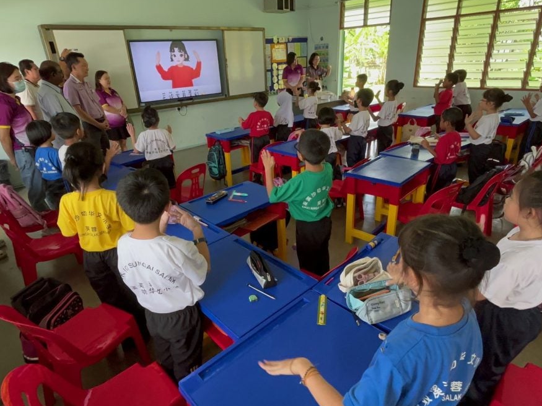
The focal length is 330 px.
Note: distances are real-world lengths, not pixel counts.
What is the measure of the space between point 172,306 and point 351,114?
16.2 feet

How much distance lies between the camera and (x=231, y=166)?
4.84 metres

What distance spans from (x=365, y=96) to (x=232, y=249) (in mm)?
2926

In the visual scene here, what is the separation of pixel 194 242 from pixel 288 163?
2.33 m

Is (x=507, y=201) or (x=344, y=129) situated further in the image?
(x=344, y=129)

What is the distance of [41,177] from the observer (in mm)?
2984

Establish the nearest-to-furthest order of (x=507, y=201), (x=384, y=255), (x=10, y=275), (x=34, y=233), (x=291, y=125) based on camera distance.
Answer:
(x=507, y=201) → (x=384, y=255) → (x=10, y=275) → (x=34, y=233) → (x=291, y=125)

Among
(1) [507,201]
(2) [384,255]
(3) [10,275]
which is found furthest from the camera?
(3) [10,275]

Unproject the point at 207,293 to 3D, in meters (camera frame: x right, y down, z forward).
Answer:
(-0.28, 0.39, 1.44)

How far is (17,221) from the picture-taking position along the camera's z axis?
2.57 m

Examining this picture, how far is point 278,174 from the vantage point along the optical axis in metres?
4.17

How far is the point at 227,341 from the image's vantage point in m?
1.54

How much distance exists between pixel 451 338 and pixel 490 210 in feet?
8.91

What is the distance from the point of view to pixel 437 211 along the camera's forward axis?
2.61 metres

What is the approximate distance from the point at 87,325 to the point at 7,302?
1331 mm

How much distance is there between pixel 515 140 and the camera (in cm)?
510

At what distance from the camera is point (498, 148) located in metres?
3.93

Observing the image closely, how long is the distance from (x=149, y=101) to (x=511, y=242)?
19.0ft

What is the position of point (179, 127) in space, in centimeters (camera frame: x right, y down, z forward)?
(-173, -145, 632)

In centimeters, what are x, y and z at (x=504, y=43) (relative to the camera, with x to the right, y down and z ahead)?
(411, -282, 580)

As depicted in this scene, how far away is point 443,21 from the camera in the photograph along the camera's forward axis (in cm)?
627

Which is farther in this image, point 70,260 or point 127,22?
point 127,22

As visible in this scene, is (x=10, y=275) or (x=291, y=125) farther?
(x=291, y=125)
